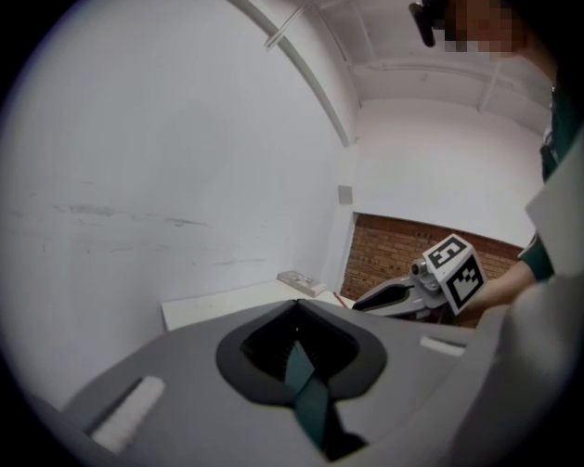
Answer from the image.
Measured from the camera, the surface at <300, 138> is 76 cm away.
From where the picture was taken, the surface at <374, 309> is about 17 cm away.
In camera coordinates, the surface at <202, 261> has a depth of 46 cm.
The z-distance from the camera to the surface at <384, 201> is 126 cm.
